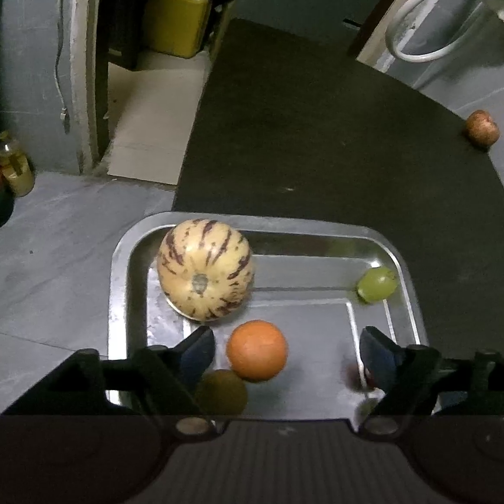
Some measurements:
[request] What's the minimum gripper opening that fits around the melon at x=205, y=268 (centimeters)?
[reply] Close to 4.8 cm.
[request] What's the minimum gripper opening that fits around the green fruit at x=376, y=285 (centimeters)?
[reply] Close to 2.9 cm.
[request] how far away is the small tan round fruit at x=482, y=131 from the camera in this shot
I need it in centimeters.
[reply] Roughly 43.8 cm from the viewpoint.
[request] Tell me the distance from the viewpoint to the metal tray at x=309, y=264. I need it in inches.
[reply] Maybe 8.9 in.
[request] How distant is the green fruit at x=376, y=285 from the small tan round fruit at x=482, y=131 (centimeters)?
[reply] Looks like 41.4 cm.
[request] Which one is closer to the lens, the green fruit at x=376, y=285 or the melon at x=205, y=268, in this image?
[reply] Looks like the melon.
